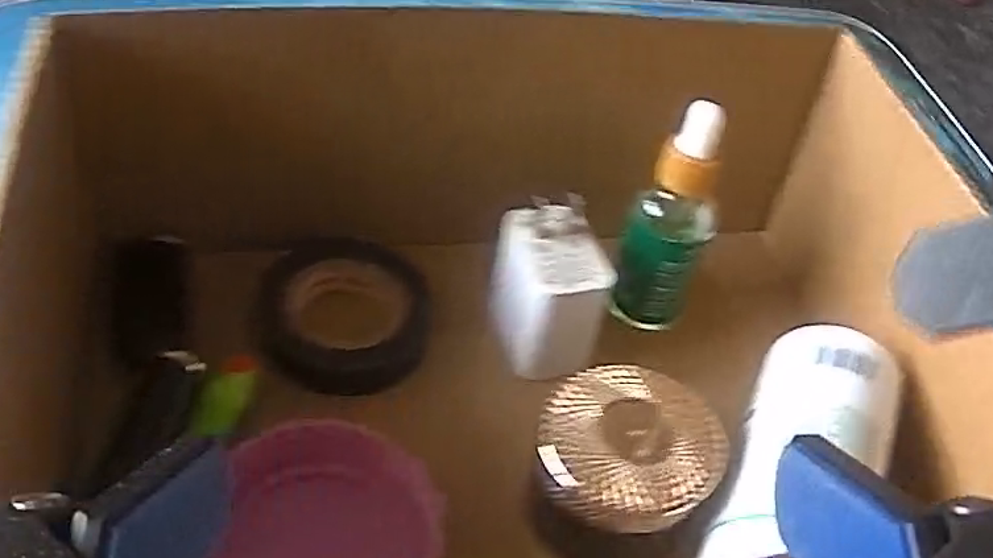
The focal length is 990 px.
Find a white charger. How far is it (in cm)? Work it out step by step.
Location: (547, 290)
Opposite edges: (542, 380), (560, 203)
Size in pixels = sqrt((560 - 542)^2 + (380 - 203)^2) = 178 px
Actual size: about 6.8 cm
Distance = focal length * actual size / size in pixels = 990 * 6.8 / 178 = 37.8 cm
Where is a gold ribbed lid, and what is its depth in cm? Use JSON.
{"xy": [632, 439], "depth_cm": 30.5}
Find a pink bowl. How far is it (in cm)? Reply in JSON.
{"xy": [334, 508], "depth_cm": 30.7}
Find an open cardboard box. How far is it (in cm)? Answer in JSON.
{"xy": [914, 165], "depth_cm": 34.6}
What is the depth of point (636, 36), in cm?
37.4
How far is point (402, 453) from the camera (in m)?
0.310
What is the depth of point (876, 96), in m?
0.367
